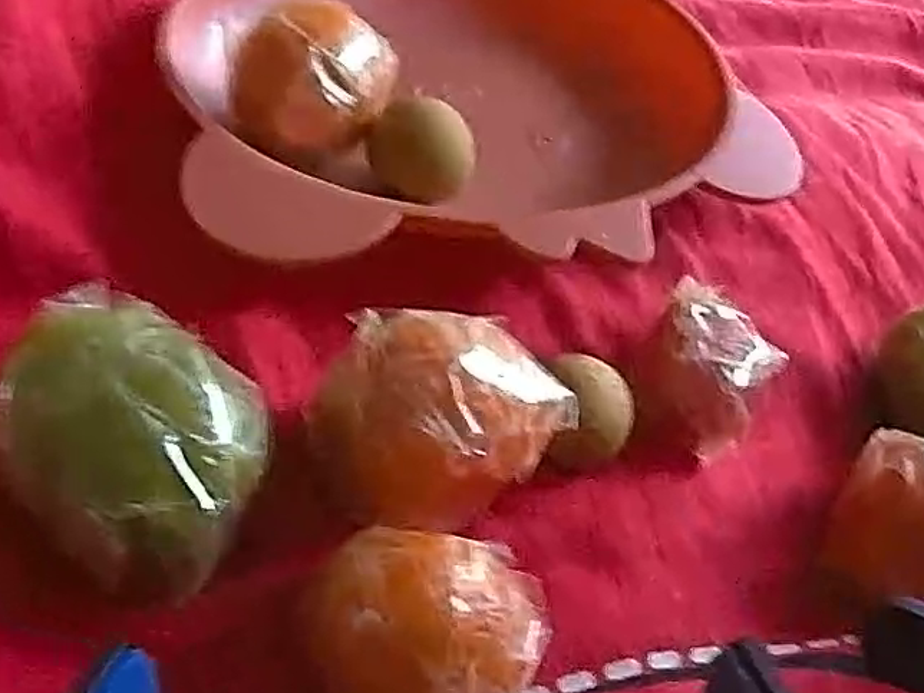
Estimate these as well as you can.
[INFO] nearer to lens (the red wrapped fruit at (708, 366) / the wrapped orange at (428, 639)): The wrapped orange
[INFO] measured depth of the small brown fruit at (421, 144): 19.8 cm
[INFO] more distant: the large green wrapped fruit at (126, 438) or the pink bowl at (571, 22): The pink bowl
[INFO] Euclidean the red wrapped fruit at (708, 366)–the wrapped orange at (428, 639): 9.0 cm
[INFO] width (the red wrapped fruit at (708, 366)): 2.6 cm
